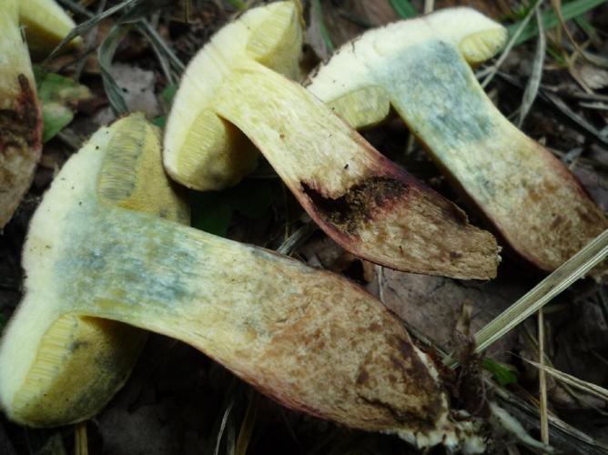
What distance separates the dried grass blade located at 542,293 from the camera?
about 150 millimeters
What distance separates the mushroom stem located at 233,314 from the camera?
about 135 millimeters
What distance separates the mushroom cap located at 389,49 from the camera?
about 162 millimeters
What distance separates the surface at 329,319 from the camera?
about 134 millimeters
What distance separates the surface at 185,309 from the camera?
about 136 millimeters
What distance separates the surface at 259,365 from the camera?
about 131 millimeters
